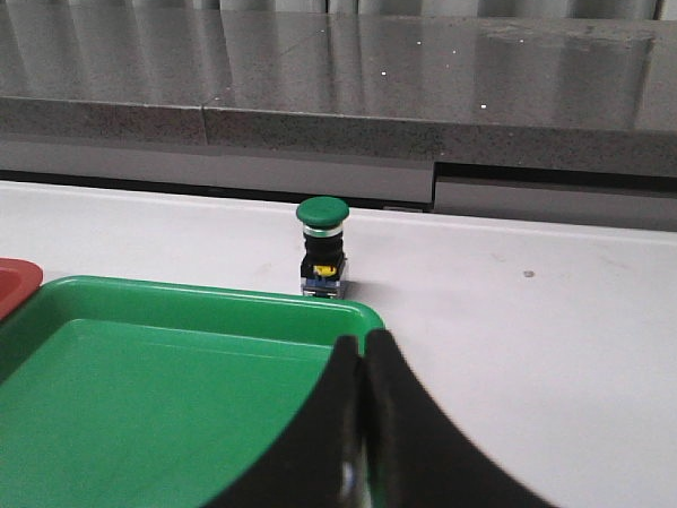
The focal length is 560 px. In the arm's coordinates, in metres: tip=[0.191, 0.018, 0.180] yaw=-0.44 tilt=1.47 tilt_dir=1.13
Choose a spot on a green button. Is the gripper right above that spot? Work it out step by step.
Green button: pixel (320, 213)
Where the gripper would land: below the picture
Offset right in the picture ~ -0.031 m
Offset up in the picture ~ 0.263 m
Picture right, in the arm's axes = (cos(yaw), sin(yaw)) = (cos(-0.44), sin(-0.44)) = (0.905, -0.426)
Picture up, in the arm's axes = (-sin(yaw), cos(yaw)) = (0.426, 0.905)
Move = offset right * picture right + offset up * picture up = -0.031 * (0.905, -0.426) + 0.263 * (0.426, 0.905) = (0.084, 0.251) m
Goal = tip + move = (0.191, 0.018) + (0.084, 0.251) = (0.275, 0.269) m
Distance to move = sqrt(0.084**2 + 0.251**2) = 0.265 m
Lined up (within 0.02 m)? 0.265 >= 0.02, so no
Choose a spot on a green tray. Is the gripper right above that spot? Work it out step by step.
Green tray: pixel (147, 392)
Where the gripper would land: below the picture
Offset right in the picture ~ -0.134 m
Offset up in the picture ~ 0.171 m
Picture right, in the arm's axes = (cos(yaw), sin(yaw)) = (cos(-0.44), sin(-0.44)) = (0.905, -0.426)
Picture up, in the arm's axes = (-sin(yaw), cos(yaw)) = (0.426, 0.905)
Move = offset right * picture right + offset up * picture up = -0.134 * (0.905, -0.426) + 0.171 * (0.426, 0.905) = (-0.048, 0.212) m
Goal = tip + move = (0.191, 0.018) + (-0.048, 0.212) = (0.143, 0.230) m
Distance to move = sqrt((-0.048)**2 + 0.212**2) = 0.217 m
Lined up (within 0.02 m)? 0.217 >= 0.02, so no
